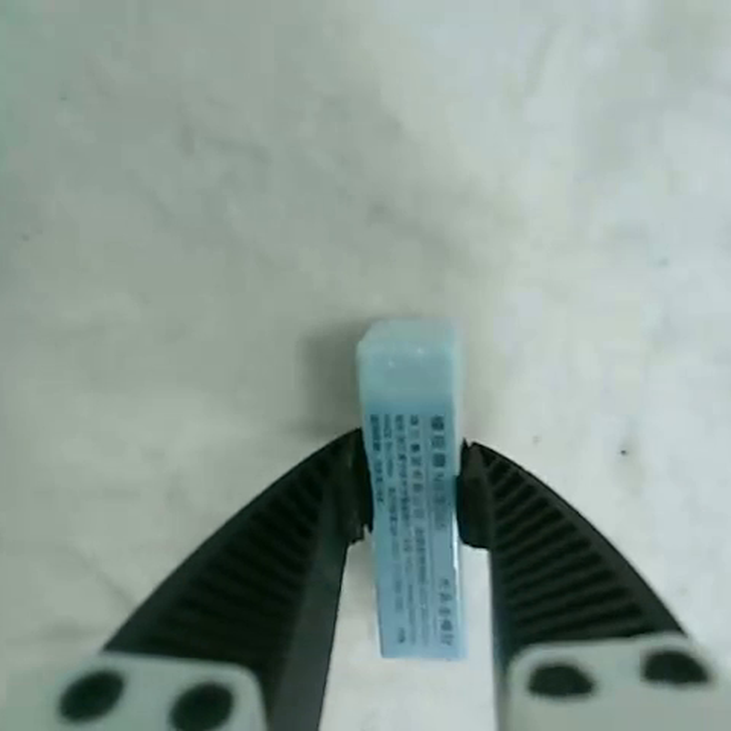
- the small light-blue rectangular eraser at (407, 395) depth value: 5 inches
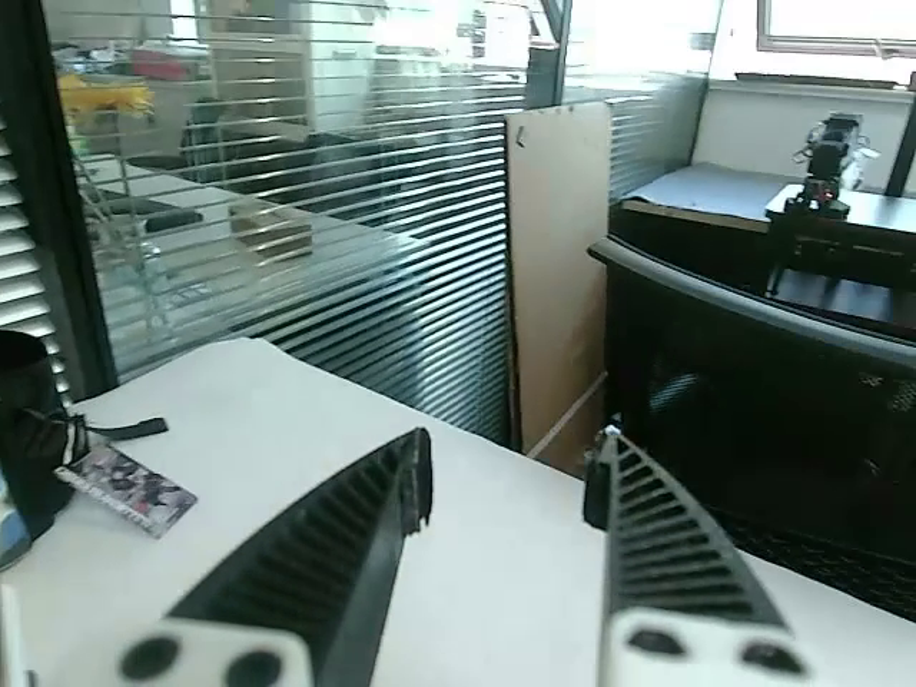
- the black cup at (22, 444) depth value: 19 inches
